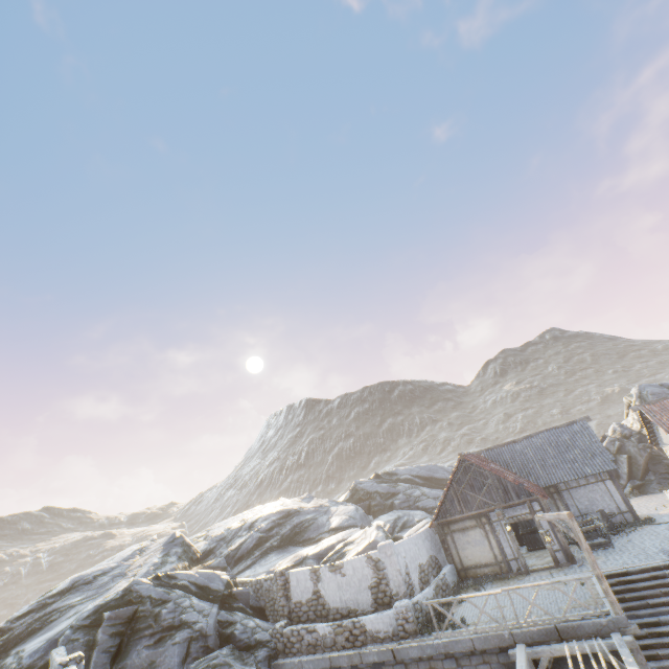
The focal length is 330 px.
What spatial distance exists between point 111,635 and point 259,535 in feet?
41.5

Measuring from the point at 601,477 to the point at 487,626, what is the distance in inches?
538

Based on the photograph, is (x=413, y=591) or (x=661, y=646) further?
(x=413, y=591)

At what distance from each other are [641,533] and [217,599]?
22.0 metres

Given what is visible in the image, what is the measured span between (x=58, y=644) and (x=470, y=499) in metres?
21.4

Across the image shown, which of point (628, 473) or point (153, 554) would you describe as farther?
point (628, 473)

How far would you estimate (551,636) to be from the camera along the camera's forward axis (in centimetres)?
1109

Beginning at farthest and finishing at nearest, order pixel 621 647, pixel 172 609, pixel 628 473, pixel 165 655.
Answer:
pixel 628 473
pixel 172 609
pixel 165 655
pixel 621 647

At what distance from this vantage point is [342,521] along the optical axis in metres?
28.7

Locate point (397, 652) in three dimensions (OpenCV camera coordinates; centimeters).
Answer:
(244, 1227, 1289)

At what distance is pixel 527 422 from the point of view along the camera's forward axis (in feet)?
255

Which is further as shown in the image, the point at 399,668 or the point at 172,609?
the point at 172,609

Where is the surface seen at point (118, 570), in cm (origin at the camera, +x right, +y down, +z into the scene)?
(-1391, 1519, 2156)

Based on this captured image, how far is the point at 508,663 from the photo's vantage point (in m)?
11.5

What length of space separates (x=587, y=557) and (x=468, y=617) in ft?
18.3

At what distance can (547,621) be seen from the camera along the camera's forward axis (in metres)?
11.4

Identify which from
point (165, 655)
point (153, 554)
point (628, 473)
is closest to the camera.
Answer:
point (165, 655)

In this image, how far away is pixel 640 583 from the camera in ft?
42.7

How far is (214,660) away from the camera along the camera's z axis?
13.9 metres

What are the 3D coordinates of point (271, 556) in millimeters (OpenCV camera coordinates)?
(-4623, 16238, 24453)

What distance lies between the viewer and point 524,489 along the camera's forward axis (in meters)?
17.3

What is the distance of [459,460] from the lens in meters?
18.5

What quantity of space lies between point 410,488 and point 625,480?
60.3 feet
